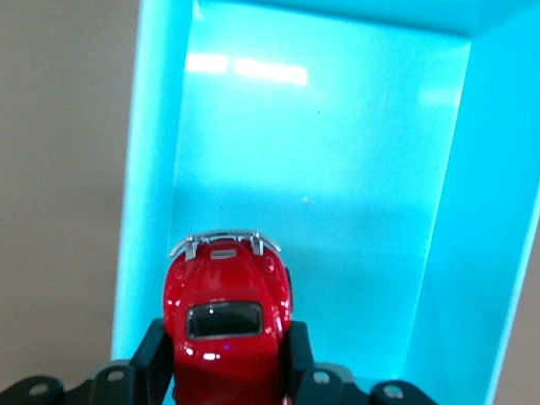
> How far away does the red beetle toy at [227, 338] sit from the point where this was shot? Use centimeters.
approximately 12.7 centimetres
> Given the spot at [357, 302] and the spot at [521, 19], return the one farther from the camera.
the spot at [357, 302]
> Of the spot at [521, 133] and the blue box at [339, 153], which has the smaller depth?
the spot at [521, 133]
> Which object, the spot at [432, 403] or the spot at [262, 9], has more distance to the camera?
the spot at [262, 9]
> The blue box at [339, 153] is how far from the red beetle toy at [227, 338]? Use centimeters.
approximately 22.8 centimetres
